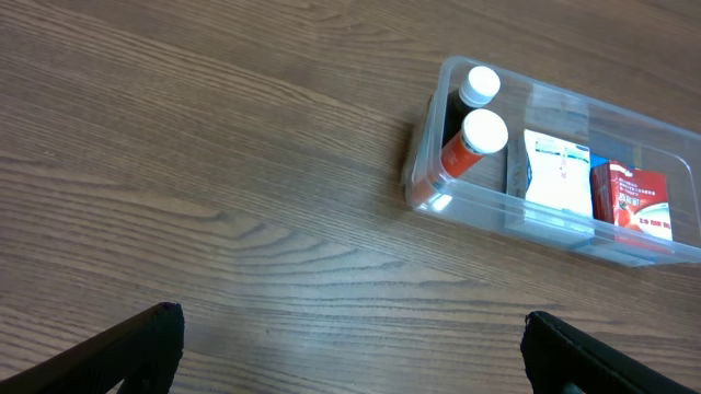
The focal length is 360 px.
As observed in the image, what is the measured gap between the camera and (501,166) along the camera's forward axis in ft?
1.37

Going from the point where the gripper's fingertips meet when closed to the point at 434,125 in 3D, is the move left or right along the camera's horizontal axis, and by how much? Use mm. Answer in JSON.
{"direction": "right", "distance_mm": 70}

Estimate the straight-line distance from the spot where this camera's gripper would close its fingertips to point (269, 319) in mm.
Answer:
240

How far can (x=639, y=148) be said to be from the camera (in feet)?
1.26

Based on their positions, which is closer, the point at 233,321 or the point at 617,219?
the point at 233,321

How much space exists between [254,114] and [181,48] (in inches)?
4.30

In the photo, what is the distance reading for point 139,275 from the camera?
301mm

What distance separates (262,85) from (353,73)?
0.347 feet

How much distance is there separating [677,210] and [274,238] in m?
0.43

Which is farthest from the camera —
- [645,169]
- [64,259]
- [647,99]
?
[647,99]

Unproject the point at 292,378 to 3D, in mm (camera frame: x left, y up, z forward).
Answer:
(50, -154, 301)

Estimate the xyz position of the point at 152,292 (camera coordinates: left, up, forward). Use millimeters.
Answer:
(169, -80, 299)

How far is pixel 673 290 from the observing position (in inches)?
16.30

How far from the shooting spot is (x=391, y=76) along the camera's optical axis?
42.7cm

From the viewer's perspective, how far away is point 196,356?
0.29 metres

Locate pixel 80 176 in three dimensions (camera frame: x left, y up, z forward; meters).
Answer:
(0.244, 0.019, 0.316)

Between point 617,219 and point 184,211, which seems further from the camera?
point 617,219

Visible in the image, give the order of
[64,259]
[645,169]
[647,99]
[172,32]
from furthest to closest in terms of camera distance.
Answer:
[647,99], [645,169], [172,32], [64,259]

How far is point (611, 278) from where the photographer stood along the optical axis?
1.315 ft

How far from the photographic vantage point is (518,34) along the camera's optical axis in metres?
0.50

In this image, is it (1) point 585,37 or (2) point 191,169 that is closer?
(2) point 191,169

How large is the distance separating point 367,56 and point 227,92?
17.0 cm

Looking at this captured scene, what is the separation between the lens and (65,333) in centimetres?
27.7

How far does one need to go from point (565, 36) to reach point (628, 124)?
0.762 feet

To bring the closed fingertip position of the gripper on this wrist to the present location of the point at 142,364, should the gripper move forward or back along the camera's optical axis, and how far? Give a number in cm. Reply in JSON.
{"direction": "back", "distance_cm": 1.7}

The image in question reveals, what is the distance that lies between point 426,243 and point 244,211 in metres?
0.18

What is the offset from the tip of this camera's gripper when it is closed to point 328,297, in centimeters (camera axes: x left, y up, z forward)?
(2.1, -5.8, 23.3)
